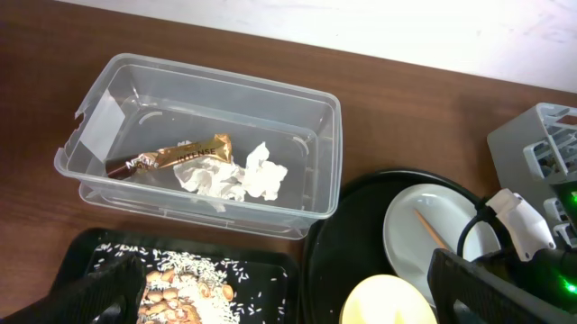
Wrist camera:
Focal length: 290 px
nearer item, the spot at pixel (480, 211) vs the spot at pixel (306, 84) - the spot at pixel (480, 211)
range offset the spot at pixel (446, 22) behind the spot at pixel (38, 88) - 9.0 centimetres
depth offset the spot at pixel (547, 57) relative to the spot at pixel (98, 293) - 54.0 centimetres
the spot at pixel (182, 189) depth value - 40.9 centimetres
